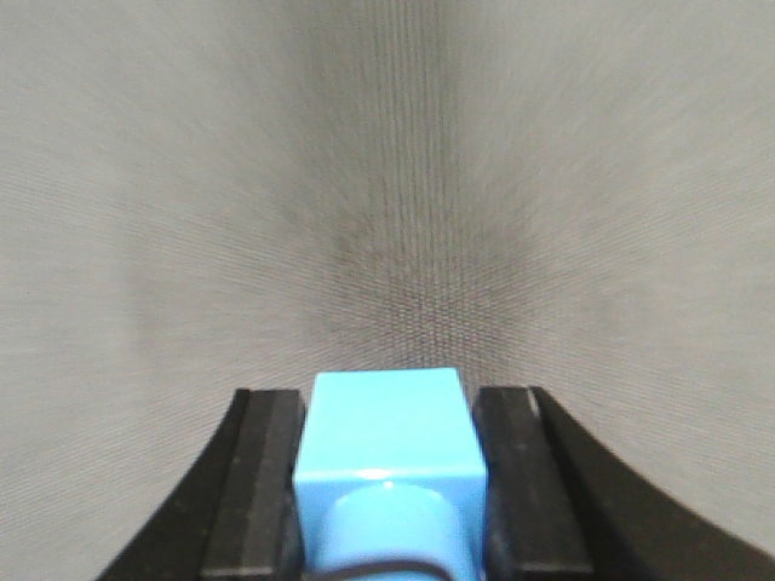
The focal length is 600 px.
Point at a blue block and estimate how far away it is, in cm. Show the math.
Position in the image: (391, 471)
Endpoints: (296, 465), (486, 476)
Span in pixels = √((486 - 296)² + (476 - 465)²) = 190 px
Real span ≈ 2.7 cm
Depth = focal length · real span / span in pixels = 600 · 2.7 / 190 = 8.5 cm
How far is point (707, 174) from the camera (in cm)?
20.8
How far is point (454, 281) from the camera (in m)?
0.215
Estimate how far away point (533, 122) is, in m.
0.208
